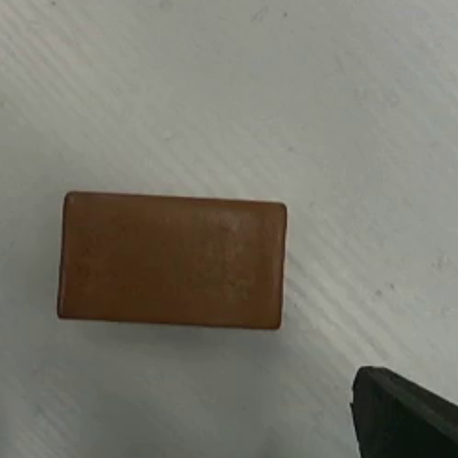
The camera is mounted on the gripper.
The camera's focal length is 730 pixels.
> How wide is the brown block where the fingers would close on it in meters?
0.028
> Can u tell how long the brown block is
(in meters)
0.050
